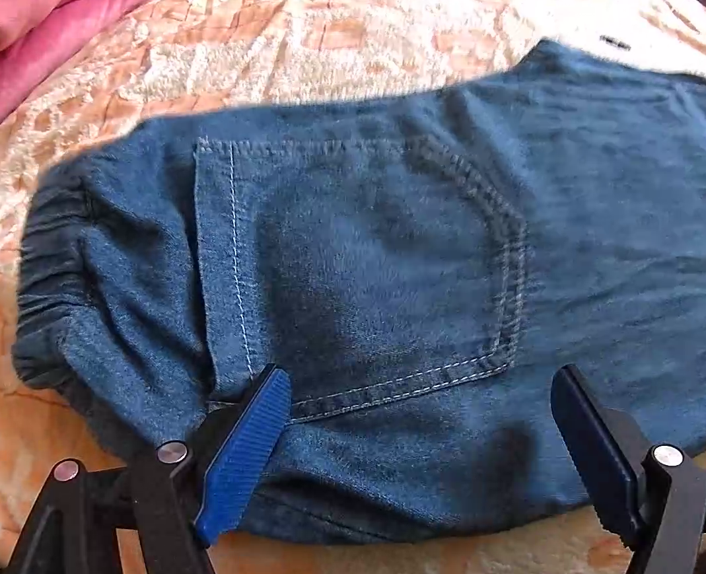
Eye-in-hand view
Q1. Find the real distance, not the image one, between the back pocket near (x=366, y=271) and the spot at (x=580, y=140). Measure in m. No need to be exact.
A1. Straight line: 0.12 meters.

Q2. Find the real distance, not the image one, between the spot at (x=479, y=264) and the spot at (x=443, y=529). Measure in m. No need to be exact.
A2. Straight line: 0.09 meters.

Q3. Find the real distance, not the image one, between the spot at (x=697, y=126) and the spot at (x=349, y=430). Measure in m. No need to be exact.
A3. Straight line: 0.26 meters.

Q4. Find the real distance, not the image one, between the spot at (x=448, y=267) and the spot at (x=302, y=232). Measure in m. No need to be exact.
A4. Straight line: 0.05 meters.

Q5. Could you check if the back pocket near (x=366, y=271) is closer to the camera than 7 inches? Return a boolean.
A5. True

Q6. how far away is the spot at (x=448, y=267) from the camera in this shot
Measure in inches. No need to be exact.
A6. I'd say 5 inches.

